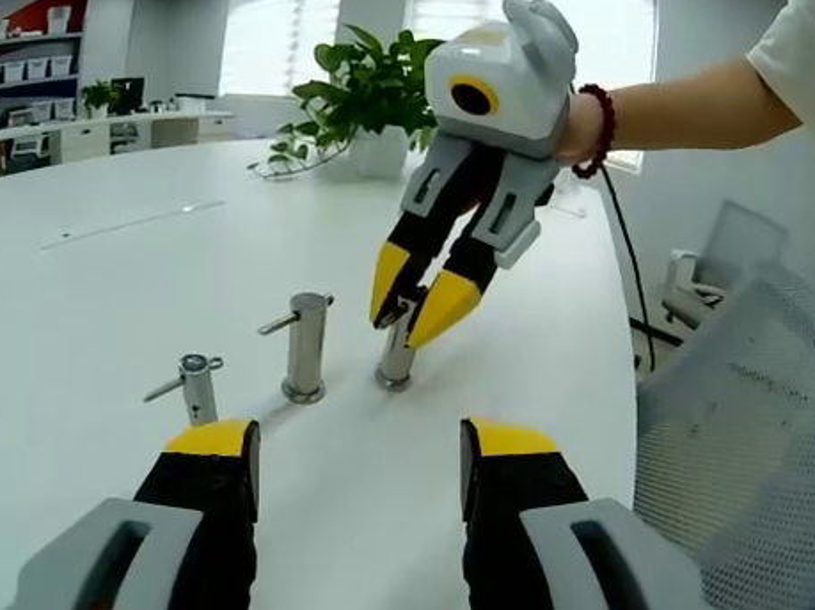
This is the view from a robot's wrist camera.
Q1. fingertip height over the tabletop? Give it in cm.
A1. 6.6 cm

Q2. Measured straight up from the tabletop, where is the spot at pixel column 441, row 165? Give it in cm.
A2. 13.6 cm

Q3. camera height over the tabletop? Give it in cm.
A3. 16.5 cm

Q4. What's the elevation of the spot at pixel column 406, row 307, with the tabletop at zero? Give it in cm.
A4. 6.1 cm

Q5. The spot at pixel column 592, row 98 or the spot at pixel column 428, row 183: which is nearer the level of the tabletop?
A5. the spot at pixel column 428, row 183

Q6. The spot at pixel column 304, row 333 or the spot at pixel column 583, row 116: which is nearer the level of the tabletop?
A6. the spot at pixel column 304, row 333

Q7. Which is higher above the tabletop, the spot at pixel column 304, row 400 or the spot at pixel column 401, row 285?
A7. the spot at pixel column 401, row 285

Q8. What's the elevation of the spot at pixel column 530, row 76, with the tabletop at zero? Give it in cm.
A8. 19.5 cm

